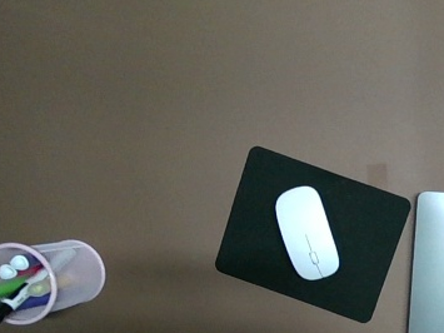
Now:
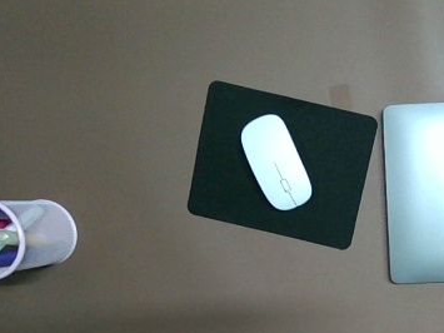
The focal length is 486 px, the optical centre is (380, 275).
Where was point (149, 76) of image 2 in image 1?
[192, 135]
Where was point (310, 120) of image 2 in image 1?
[345, 196]
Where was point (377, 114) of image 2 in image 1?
[411, 197]
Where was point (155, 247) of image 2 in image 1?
[179, 298]
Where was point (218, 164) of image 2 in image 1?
[249, 227]
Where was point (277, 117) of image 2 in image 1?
[313, 189]
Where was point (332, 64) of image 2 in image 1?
[372, 143]
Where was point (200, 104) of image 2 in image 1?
[239, 167]
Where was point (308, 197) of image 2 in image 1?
[334, 270]
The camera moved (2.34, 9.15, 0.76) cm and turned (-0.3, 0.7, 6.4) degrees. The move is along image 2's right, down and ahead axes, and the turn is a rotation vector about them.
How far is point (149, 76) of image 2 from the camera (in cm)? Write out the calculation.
Same point in image 1: (192, 135)
Lens distortion: small
With the camera's turn undone = (192, 135) rotated by (0.3, -0.7, -6.4) degrees = (170, 154)
Disparity in y = 154 − 76 = 78 px
Pixels from centre = 154 − 275 = -121 px
Depth = (focal length × move down − pixels from centre × move ahead) ÷ disparity = (486 × 9.15 − (-121) × 0.76) ÷ 78 = (4446.9 − (-91.96)) ÷ 78 = 4538.86 ÷ 78 = 58.2 cm
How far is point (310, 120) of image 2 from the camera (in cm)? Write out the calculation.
Same point in image 1: (345, 196)
Lens distortion: small
With the camera's turn undone = (345, 196) rotated by (0.3, -0.7, -6.4) degrees = (330, 198)
Disparity in y = 198 − 120 = 78 px
Pixels from centre = 198 − 275 = -77 px
Depth = (focal length × move down − pixels from centre × move ahead) ÷ disparity = (486 × 9.15 − (-77) × 0.76) ÷ 78 = (4446.9 − (-58.52)) ÷ 78 = 4505.42 ÷ 78 = 57.8 cm
